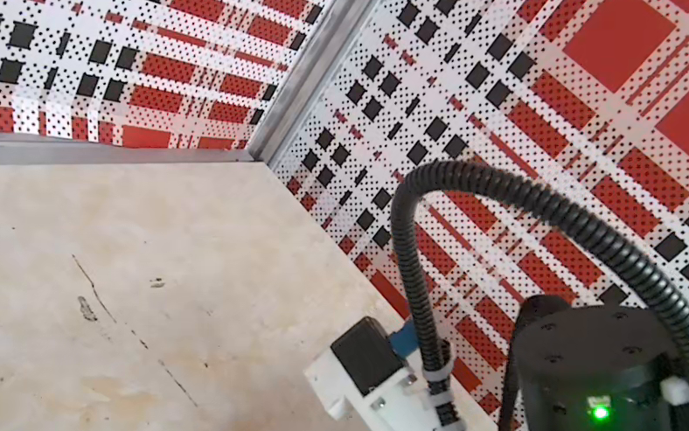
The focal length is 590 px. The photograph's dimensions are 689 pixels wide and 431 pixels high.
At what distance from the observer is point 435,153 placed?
0.735m

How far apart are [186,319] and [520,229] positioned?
1.324 ft

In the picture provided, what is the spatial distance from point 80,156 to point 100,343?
221mm

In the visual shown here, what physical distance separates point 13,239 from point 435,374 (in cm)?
31.1

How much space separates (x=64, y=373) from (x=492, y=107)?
0.531 metres

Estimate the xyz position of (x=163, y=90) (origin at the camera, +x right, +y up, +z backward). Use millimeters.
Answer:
(-198, 124, -638)

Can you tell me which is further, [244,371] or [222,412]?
[244,371]

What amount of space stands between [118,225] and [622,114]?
501 mm

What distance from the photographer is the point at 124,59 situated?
0.576 metres

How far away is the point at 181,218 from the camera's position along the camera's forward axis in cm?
55.7

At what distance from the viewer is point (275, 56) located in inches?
29.05

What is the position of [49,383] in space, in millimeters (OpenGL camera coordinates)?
(-181, -96, -331)

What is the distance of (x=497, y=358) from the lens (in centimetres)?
71.5

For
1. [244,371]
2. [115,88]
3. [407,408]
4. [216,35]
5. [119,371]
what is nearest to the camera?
[407,408]

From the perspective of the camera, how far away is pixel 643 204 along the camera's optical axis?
2.110ft

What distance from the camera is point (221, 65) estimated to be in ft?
2.231

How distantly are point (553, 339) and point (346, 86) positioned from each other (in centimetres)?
56.8

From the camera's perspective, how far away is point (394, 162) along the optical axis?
75.8 centimetres

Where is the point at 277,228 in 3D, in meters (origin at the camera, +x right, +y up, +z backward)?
(-0.078, -0.016, -0.662)

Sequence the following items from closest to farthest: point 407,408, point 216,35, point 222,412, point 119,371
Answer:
point 407,408 < point 119,371 < point 222,412 < point 216,35

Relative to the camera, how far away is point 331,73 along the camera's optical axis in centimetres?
78.5

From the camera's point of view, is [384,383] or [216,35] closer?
[384,383]

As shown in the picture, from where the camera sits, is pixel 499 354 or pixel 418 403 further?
pixel 499 354
